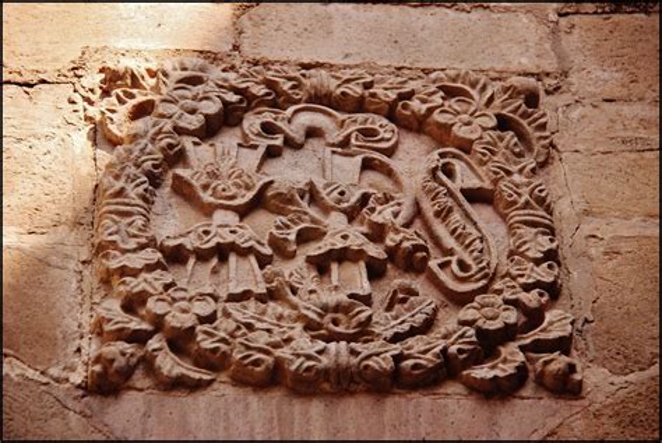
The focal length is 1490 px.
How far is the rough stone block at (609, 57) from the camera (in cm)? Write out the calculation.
Opposite edges: (562, 41), (659, 41)
Actual size: about 27.2 cm
Apparent size = 659 - 562 = 97 px
Depth = focal length * actual size / apparent size = 1490 * 27.2 / 97 = 417.8 cm
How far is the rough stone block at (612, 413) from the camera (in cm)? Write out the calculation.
Opposite edges: (545, 437), (659, 436)
Actual size: about 24.3 cm
Apparent size = sqrt((659 - 545)^2 + (437 - 436)^2) = 114 px
Depth = focal length * actual size / apparent size = 1490 * 24.3 / 114 = 317.6 cm
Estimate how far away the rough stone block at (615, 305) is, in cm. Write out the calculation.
Opposite edges: (619, 219), (618, 374)
Actual size: about 36.0 cm
Apparent size = sqrt((619 - 618)^2 + (374 - 219)^2) = 155 px
Depth = focal length * actual size / apparent size = 1490 * 36.0 / 155 = 346.1 cm
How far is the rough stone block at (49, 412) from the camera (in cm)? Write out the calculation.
Opposite edges: (2, 436), (108, 437)
Actual size: about 22.1 cm
Apparent size = sqrt((108 - 2)^2 + (437 - 436)^2) = 106 px
Depth = focal length * actual size / apparent size = 1490 * 22.1 / 106 = 310.7 cm
